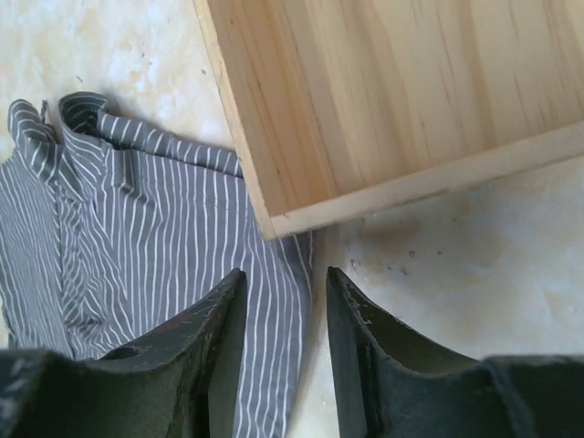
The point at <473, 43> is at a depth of 0.121 meters.
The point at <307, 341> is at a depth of 0.179 meters.
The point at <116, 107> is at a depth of 0.235 meters.
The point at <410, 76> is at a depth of 0.133 meters.
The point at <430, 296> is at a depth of 0.144 meters.
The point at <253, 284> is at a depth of 0.193 meters.
